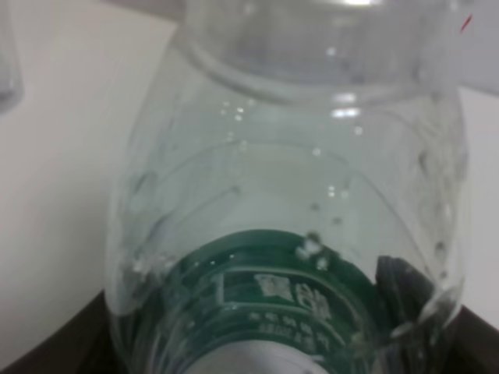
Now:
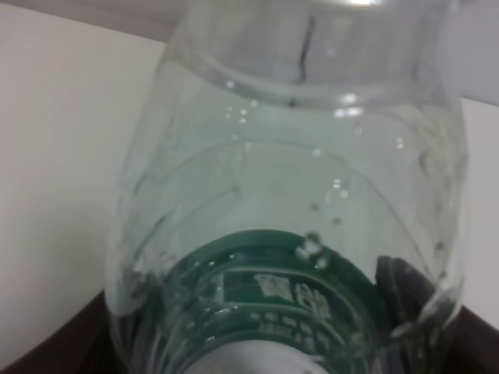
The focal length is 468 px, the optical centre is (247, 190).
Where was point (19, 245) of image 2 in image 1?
[71, 215]
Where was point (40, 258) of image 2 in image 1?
[91, 228]
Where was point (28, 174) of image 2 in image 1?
[80, 146]
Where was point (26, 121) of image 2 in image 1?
[79, 94]
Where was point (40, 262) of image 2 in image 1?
[91, 232]
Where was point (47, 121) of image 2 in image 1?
[99, 96]
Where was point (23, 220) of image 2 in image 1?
[75, 190]
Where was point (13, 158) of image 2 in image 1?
[66, 130]
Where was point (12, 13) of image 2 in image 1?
out of view
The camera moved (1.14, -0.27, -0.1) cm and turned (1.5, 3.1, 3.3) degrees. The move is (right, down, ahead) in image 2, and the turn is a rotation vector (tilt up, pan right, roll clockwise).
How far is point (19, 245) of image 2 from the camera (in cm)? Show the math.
Same point in image 1: (71, 215)
Lens distortion: small
Corrected for the turn = (71, 215) rotated by (-1.5, -3.1, -3.3) degrees = (43, 239)
Parallax in x = 43 - 19 = 24 px
Pixels from centre = 43 - 247 = -204 px
Depth = (focal length × move right - pixels from centre × move ahead) / parallax = (468 × 1.14 - (-204) × (-0.1)) / 24 = (533.52 - 20.4) / 24 = 513.12 / 24 = 21.4 cm
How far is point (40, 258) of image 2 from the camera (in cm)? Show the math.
Same point in image 1: (91, 228)
Lens distortion: small
Corrected for the turn = (91, 228) rotated by (-1.5, -3.1, -3.3) degrees = (65, 251)
Parallax in x = 65 - 40 = 25 px
Pixels from centre = 65 - 247 = -182 px
Depth = (focal length × move right - pixels from centre × move ahead) / parallax = (468 × 1.14 - (-182) × (-0.1)) / 25 = (533.52 - 18.2) / 25 = 515.32 / 25 = 20.6 cm
